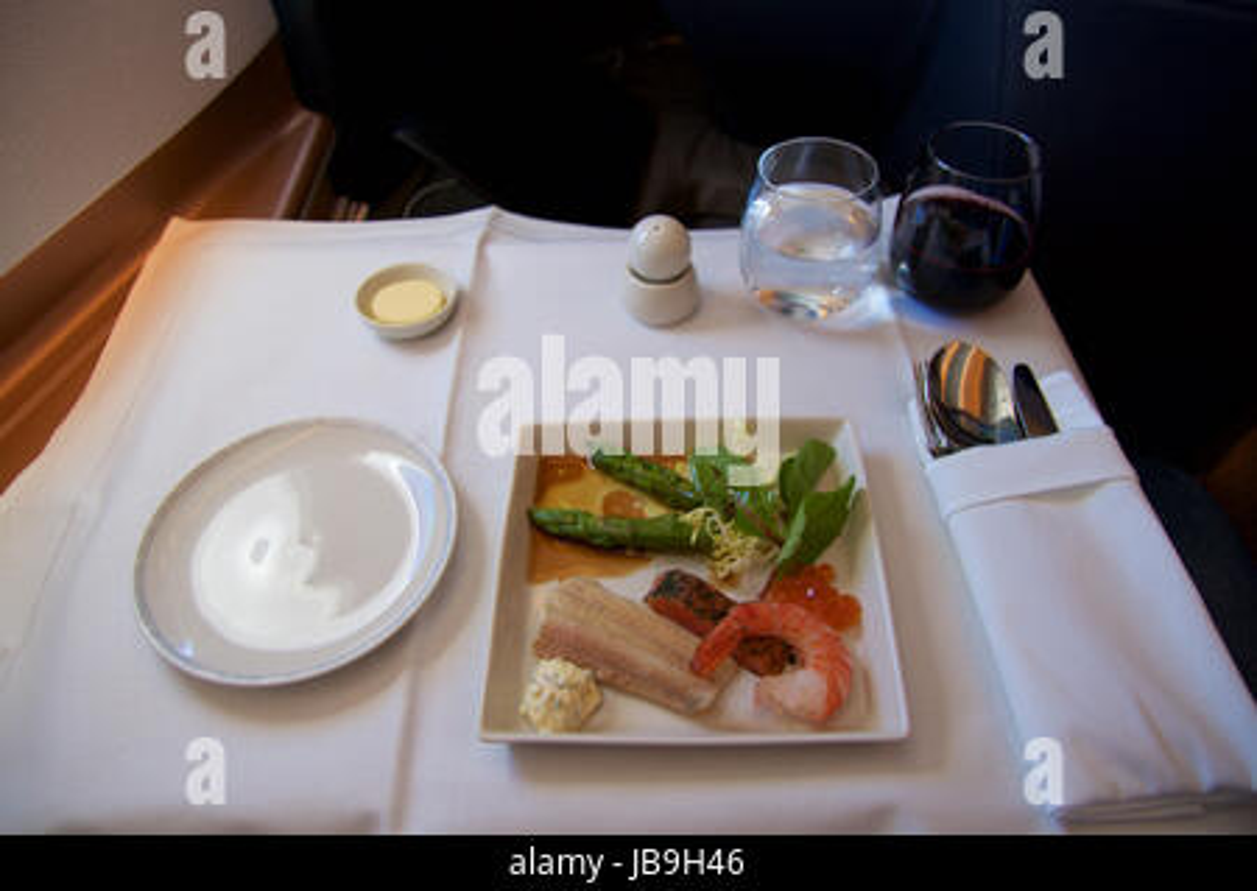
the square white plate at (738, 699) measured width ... 0.160 m
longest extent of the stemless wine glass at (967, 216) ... 0.102 m
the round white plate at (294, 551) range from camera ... 0.380 m
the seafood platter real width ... 0.165 m
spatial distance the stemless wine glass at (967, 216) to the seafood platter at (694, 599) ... 0.250 m
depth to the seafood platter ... 0.353 m
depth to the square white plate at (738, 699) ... 0.338 m
